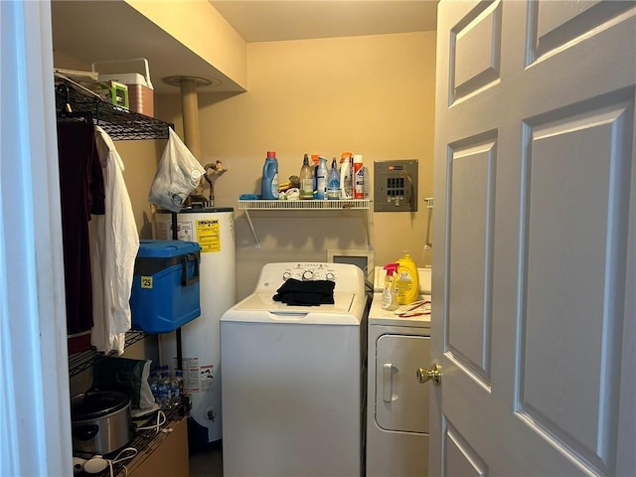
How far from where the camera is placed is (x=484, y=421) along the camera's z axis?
976mm

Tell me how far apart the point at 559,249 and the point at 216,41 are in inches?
81.7

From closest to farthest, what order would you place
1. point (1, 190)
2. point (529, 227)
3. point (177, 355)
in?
point (1, 190), point (529, 227), point (177, 355)

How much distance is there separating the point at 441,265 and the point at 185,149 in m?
1.44

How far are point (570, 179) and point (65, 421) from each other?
85 centimetres

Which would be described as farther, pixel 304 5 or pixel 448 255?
pixel 304 5

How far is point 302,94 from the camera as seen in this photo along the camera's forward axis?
2.68 metres

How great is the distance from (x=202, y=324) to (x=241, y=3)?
1699 mm

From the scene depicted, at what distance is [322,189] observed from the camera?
246 cm

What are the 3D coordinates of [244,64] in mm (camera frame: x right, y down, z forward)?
(-457, -1092, 2686)

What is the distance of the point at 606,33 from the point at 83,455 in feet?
6.47

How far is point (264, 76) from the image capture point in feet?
8.88

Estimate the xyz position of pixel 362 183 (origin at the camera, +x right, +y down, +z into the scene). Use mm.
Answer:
(255, -318, 2477)

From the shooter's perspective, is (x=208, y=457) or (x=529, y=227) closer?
(x=529, y=227)

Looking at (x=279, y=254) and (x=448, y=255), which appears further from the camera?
(x=279, y=254)

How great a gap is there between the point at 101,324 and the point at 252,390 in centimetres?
80

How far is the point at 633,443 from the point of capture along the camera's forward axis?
57cm

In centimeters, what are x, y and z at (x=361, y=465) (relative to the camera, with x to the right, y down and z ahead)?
(21, 109, 206)

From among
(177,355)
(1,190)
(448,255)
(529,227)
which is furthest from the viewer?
(177,355)

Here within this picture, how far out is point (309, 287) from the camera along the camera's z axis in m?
2.26

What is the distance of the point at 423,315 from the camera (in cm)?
197

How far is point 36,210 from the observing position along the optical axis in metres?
0.55

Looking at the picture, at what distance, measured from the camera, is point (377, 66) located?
2574mm
